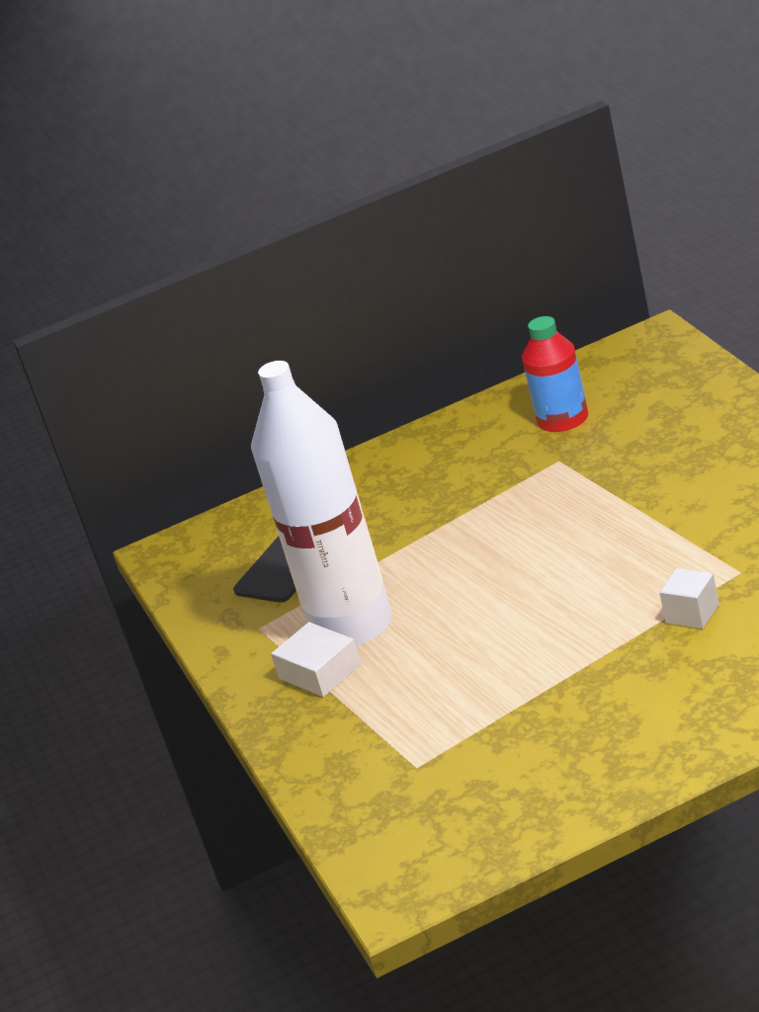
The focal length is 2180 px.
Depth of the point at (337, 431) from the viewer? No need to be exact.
Roughly 2.1m
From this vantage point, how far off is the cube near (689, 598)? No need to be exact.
Roughly 2.1m
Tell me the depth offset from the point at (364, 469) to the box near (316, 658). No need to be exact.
Roughly -0.3m
